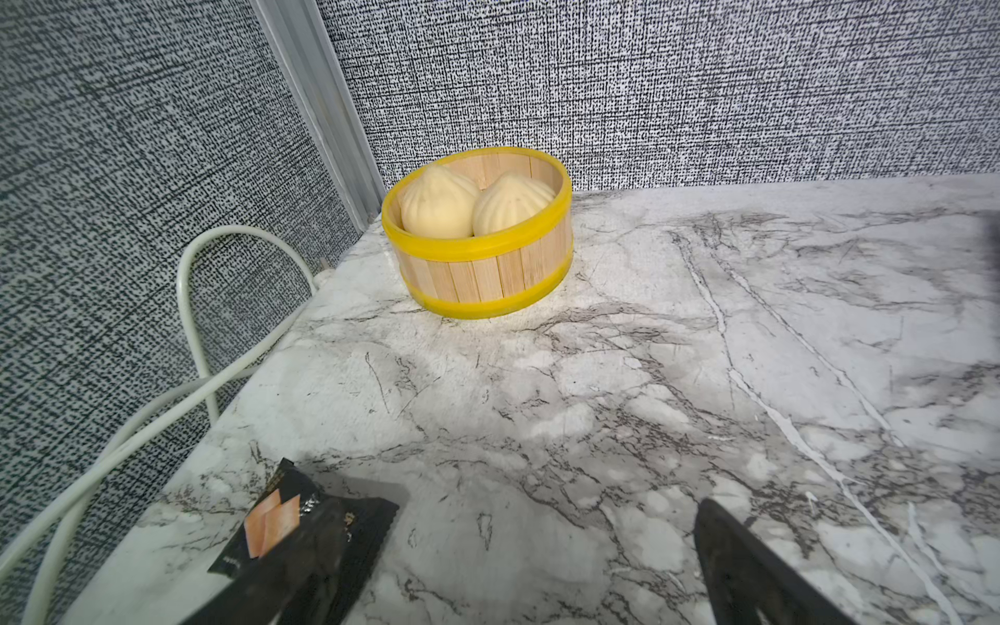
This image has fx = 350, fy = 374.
Compared with the jaws, the yellow-banded steamer basket located at (475, 271) is off to the left.
The end effector reaches the small black packet located at (275, 520) with its fingertips after moving 4.5 inches to the left, 2.8 inches down and 1.9 inches forward.
Counting only the direction the gripper points, the yellow-banded steamer basket located at (475, 271) is ahead of the jaw tips by 6.9 inches.
